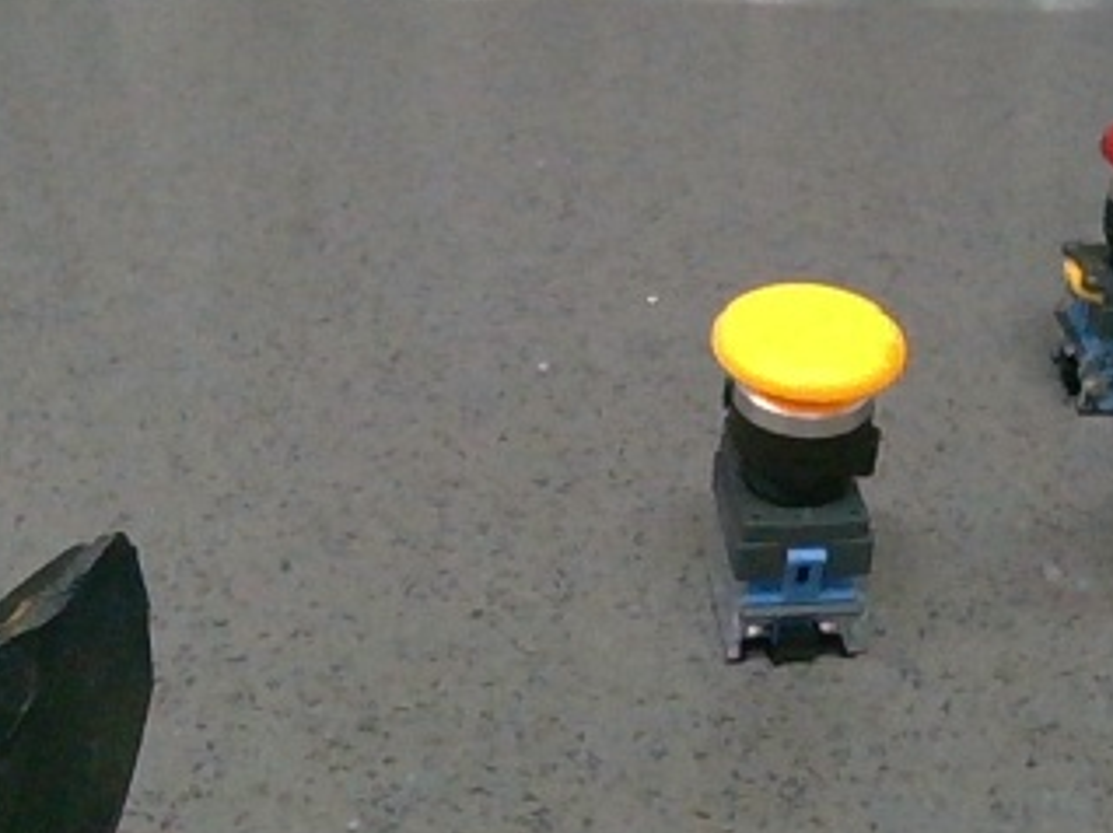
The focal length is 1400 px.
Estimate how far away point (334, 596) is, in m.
0.318
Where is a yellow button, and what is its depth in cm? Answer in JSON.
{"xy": [806, 344], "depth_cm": 27.8}
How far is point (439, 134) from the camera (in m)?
0.545
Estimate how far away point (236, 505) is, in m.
0.347
